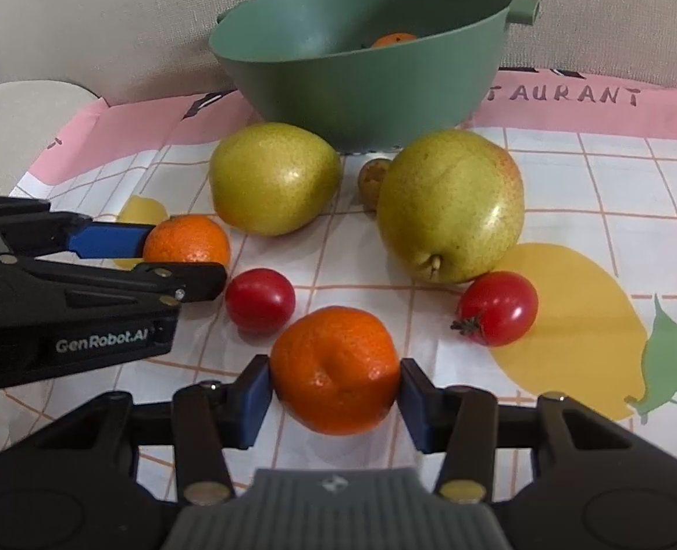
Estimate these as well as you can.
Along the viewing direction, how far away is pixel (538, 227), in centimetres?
~19.6 cm
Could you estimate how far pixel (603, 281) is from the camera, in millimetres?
~172 mm
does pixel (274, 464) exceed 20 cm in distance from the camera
nope
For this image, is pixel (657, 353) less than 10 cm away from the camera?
nope
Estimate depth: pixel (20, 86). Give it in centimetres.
~42.9 cm
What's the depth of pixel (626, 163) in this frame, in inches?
~8.1 in
